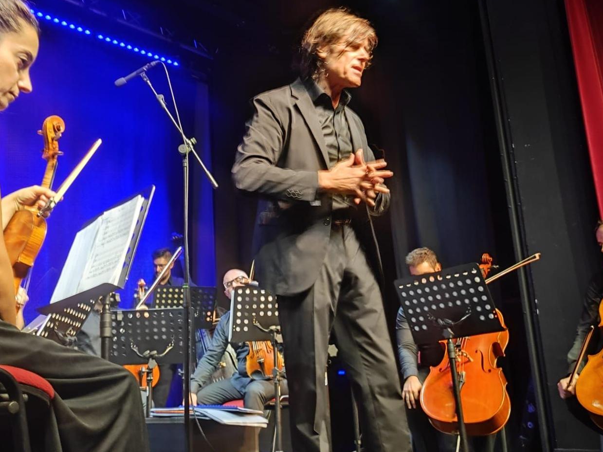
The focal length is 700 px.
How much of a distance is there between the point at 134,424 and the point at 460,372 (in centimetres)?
342

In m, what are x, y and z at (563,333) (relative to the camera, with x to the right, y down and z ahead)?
(1.88, 0.76, 5.25)

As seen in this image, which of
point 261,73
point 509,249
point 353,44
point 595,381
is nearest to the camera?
point 353,44

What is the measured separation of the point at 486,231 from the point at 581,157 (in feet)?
3.80

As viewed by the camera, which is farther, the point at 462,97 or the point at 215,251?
the point at 215,251

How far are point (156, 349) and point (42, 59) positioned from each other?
463 cm

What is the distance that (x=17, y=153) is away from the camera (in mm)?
7140

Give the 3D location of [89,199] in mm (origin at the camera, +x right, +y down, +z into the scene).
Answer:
(-2426, -299, 7813)

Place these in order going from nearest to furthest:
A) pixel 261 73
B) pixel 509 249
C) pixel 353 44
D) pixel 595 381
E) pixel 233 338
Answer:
1. pixel 353 44
2. pixel 595 381
3. pixel 233 338
4. pixel 509 249
5. pixel 261 73

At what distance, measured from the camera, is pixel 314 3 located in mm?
7518

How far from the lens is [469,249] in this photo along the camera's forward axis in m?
6.39

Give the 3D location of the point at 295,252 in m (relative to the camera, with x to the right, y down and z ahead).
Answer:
(-0.03, 0.10, 2.55)

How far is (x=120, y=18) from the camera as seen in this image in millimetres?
7685

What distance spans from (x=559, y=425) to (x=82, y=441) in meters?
4.47

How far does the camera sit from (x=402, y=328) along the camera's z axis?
536cm

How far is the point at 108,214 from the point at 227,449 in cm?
147

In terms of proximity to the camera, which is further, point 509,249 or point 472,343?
point 509,249

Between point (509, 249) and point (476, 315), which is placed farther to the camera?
point (509, 249)

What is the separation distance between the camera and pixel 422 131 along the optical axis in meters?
6.85

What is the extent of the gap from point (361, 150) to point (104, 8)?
18.6 feet

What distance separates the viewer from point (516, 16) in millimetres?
5740

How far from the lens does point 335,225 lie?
2.68 m

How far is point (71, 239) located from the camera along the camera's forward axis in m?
7.49
